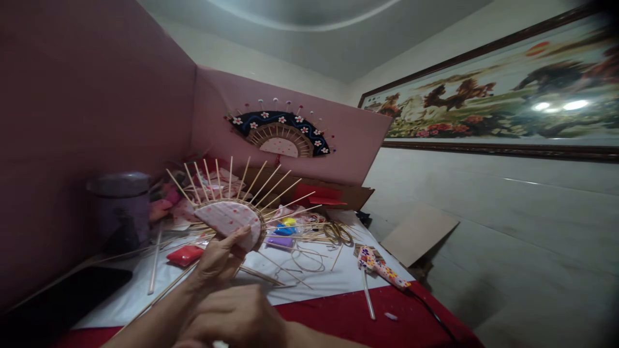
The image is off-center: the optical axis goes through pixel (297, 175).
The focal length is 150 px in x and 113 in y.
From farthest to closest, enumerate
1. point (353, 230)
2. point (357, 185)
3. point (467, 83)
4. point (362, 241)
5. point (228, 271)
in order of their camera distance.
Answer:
point (467, 83) → point (357, 185) → point (353, 230) → point (362, 241) → point (228, 271)

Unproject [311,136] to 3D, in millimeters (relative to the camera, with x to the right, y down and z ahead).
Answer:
(56, -202, 591)

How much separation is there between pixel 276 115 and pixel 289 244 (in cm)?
55.4

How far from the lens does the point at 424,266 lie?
46.39 inches

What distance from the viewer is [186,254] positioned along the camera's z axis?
320mm

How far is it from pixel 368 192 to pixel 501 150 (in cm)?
106.2

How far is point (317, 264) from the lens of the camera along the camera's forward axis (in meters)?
0.371

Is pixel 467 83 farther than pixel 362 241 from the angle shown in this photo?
Yes

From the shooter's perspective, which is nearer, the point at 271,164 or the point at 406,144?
the point at 271,164

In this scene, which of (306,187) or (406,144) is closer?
(306,187)

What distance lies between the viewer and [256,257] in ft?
1.206

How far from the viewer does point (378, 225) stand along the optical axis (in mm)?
1630

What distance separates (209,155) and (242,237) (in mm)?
466

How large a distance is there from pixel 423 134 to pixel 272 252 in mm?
1771

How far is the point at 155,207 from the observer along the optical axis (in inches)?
15.48

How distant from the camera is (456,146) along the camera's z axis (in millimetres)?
1169

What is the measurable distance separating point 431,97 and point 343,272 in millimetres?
1904

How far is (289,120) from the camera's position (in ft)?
1.832

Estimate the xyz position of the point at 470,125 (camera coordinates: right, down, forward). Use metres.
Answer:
(1.264, -0.482, 1.102)

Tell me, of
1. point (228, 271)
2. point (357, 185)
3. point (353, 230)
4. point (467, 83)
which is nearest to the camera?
point (228, 271)

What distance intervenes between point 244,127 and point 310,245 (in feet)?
1.836

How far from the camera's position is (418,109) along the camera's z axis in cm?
144.6

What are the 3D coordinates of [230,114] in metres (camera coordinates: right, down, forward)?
(-0.229, -0.276, 0.518)
